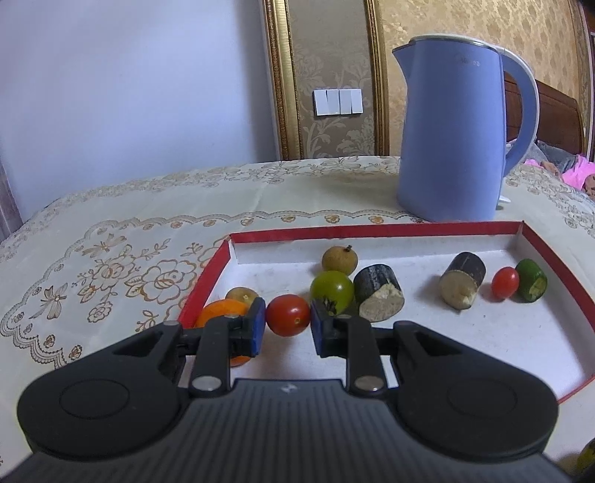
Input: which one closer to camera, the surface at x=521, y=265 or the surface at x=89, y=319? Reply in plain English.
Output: That would be the surface at x=521, y=265.
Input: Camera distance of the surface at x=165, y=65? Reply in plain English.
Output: 752 mm or so.
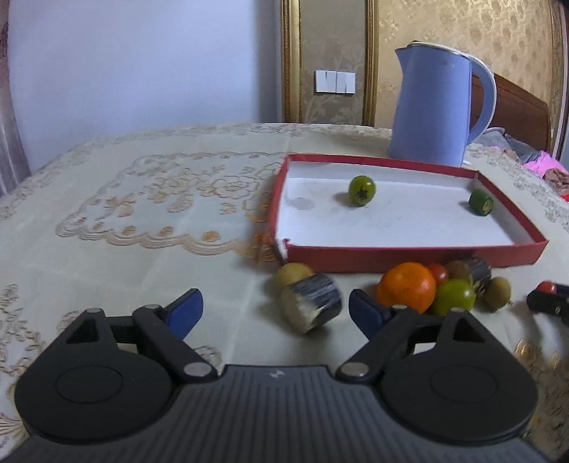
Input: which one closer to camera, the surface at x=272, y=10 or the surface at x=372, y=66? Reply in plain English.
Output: That would be the surface at x=272, y=10.
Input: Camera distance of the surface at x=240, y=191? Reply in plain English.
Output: 341 mm or so.
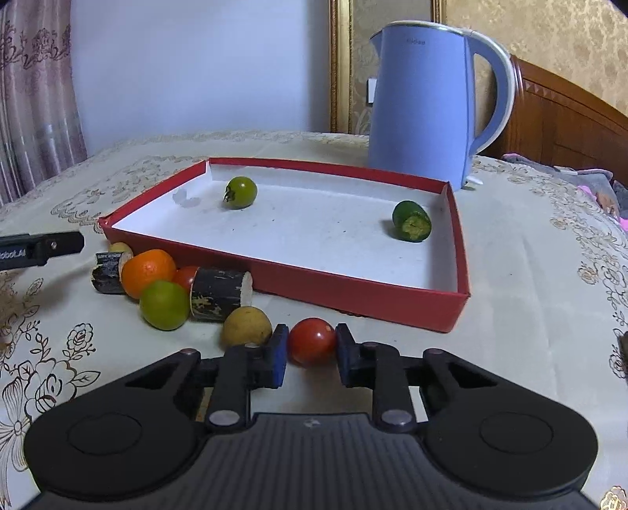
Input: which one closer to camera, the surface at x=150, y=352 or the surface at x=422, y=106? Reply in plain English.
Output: That would be the surface at x=150, y=352.
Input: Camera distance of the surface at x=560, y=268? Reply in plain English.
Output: 218 mm or so.
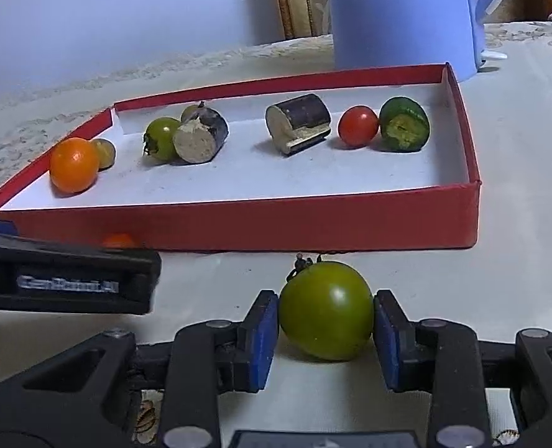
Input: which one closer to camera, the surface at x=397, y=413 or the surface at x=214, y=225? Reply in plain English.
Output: That would be the surface at x=397, y=413.
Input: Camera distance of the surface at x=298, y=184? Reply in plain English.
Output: 281 mm or so.
